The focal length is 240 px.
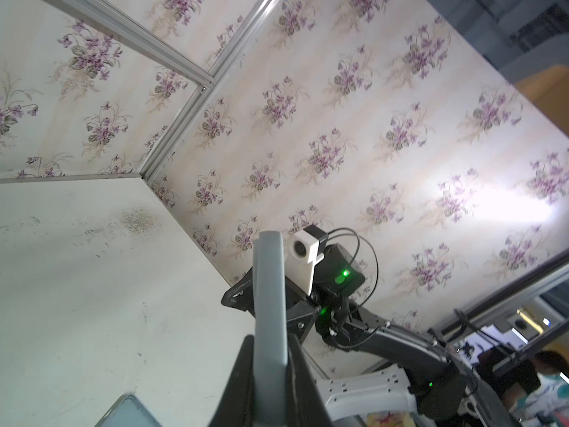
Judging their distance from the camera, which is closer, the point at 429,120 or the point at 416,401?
the point at 416,401

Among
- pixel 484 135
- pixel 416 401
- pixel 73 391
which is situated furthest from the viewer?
pixel 484 135

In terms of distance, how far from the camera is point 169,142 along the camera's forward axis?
82.1 centimetres

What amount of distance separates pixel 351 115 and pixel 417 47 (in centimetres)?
22.8

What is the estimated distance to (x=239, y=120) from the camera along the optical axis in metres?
0.79

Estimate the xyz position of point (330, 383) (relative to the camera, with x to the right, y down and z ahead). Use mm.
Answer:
(98, 346, 533)

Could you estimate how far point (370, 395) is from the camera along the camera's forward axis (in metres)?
0.50

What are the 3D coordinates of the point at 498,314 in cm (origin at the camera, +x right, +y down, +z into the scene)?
(59.2, 25.9, 70.3)

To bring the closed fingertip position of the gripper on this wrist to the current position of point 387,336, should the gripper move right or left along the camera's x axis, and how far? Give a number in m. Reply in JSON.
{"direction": "right", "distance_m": 0.183}

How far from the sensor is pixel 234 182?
83.1cm

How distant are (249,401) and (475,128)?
847mm

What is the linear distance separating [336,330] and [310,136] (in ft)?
1.79

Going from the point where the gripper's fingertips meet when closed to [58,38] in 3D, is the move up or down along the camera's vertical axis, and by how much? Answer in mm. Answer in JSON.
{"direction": "up", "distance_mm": 348}

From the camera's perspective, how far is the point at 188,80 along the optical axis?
0.71 metres

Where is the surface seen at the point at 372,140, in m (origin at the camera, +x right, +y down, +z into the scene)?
(0.260, -0.205, 0.731)

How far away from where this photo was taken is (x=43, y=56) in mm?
410

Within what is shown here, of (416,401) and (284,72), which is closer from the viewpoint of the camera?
(416,401)

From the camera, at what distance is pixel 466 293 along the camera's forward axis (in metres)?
0.74

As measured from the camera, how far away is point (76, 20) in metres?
0.41

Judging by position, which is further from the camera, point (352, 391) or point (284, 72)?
point (284, 72)

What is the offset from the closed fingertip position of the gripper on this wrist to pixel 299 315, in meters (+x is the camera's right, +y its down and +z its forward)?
(0.023, 0.065, 0.197)

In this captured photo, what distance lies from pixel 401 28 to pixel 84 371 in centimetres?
100.7

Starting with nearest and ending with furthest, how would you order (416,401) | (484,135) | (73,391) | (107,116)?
(73,391) → (416,401) → (107,116) → (484,135)

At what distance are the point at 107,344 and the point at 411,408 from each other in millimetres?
586

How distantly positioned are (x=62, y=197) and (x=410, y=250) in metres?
0.94

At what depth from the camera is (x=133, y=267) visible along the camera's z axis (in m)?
0.56

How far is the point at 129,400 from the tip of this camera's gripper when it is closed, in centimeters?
46.6
